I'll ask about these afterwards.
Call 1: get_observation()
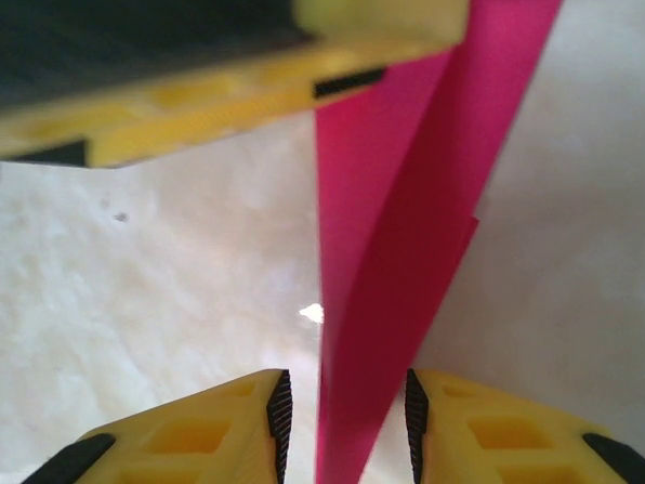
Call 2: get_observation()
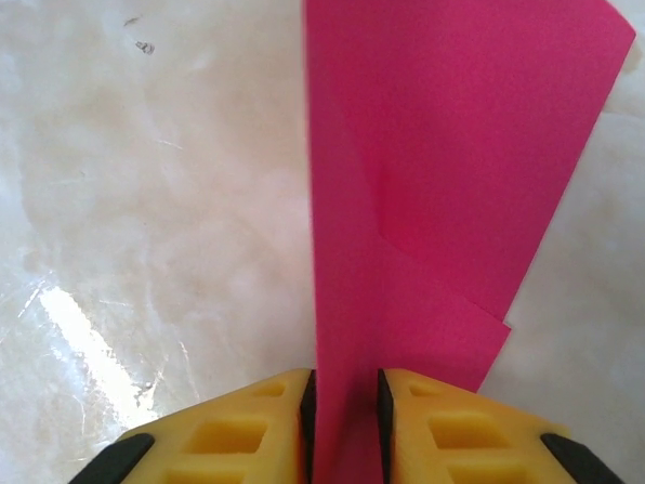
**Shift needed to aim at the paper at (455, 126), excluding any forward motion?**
right: 3.0cm, up: 4.7cm

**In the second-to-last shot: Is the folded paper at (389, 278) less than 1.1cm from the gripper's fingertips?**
no

